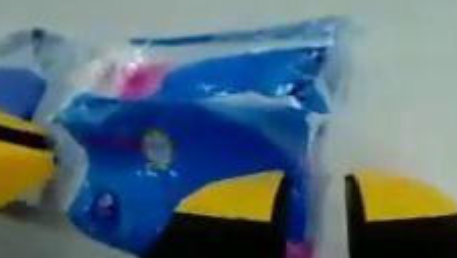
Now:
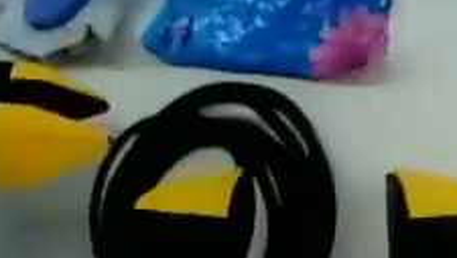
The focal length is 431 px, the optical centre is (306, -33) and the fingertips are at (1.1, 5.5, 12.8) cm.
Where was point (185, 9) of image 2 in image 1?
[108, 186]
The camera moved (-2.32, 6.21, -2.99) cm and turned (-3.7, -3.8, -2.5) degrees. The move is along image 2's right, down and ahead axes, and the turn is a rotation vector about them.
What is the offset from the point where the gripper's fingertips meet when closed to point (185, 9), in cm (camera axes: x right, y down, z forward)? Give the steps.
Same point in image 1: (108, 186)
Lens distortion: too large to triangulate
Depth ≈ 20.3 cm
Right of the camera ≈ -5.9 cm
Down from the camera ≈ 2.0 cm
From the fingertips = (right, down, depth) - fingertips = (-5.9, 2.0, 20.3) - (1.1, 5.5, 12.8) = (-7.0, -3.5, 7.5) cm
Would closing now pinch that exact spot? no
